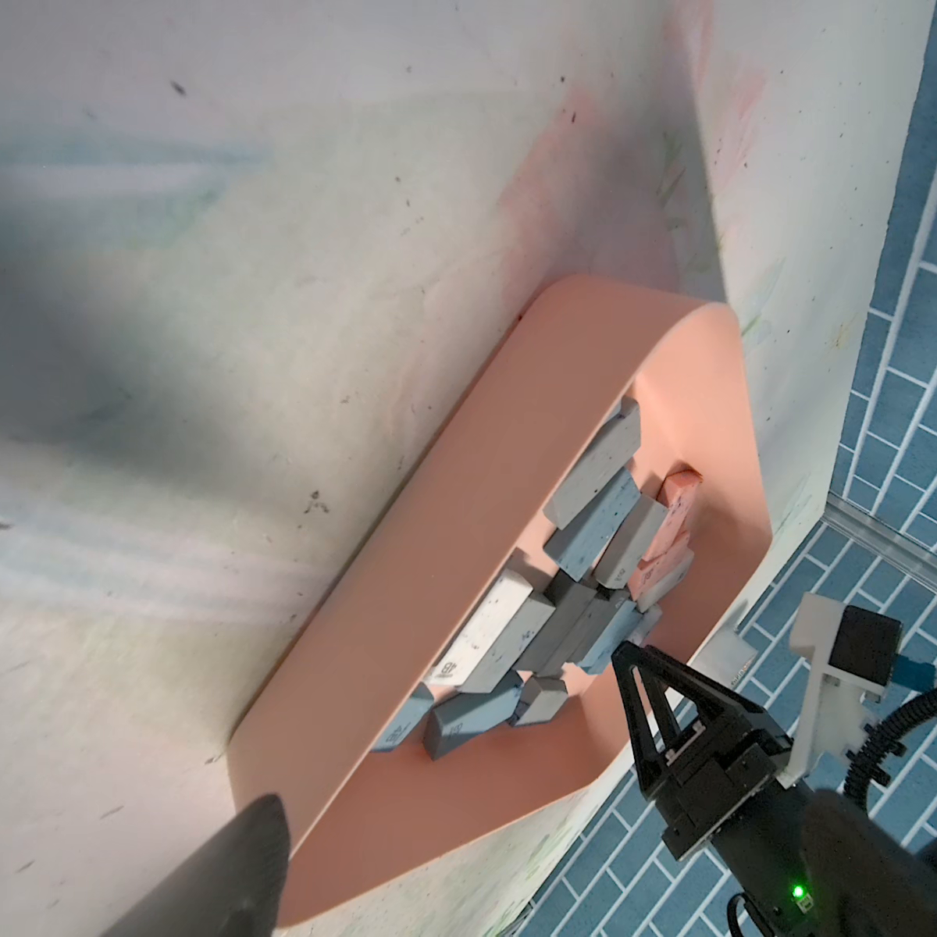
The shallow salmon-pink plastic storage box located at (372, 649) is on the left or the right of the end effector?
left

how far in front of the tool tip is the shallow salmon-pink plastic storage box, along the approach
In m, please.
0.03

